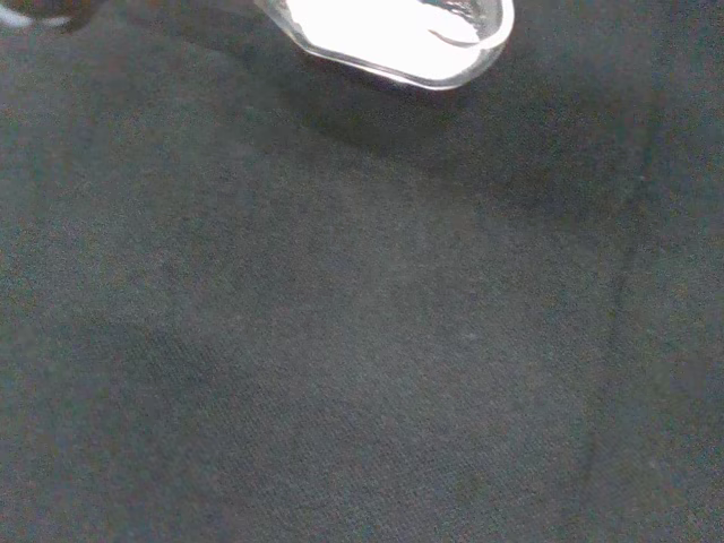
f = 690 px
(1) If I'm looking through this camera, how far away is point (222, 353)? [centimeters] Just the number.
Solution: 13.7
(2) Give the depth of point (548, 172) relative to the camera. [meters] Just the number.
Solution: 0.165
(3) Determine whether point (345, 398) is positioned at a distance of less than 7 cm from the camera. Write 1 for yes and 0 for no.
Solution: 0
